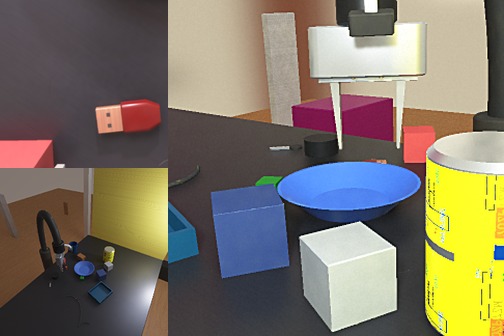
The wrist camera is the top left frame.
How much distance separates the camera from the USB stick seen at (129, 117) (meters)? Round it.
0.15 m.
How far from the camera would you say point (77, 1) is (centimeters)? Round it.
16 cm.
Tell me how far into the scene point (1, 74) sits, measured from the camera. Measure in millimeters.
166 mm.
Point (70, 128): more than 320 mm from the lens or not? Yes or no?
No.
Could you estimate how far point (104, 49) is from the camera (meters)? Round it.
0.16 m.
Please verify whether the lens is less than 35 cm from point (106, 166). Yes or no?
Yes.
